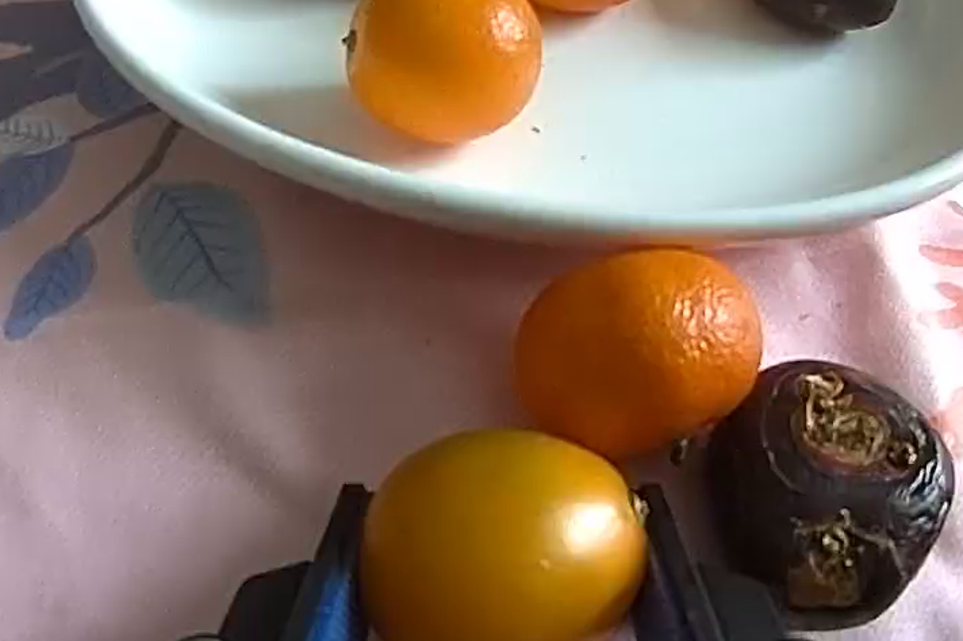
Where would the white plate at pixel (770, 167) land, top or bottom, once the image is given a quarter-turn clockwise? bottom
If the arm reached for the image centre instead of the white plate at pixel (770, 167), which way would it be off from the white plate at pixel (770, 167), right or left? left
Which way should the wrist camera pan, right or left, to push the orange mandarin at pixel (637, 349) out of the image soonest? left
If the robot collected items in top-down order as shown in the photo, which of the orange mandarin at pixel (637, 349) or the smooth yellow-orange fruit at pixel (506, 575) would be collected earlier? the orange mandarin
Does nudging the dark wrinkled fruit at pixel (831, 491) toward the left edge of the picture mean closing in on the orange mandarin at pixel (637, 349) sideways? yes
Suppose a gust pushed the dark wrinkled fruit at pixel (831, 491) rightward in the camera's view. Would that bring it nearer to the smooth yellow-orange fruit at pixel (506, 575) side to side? no
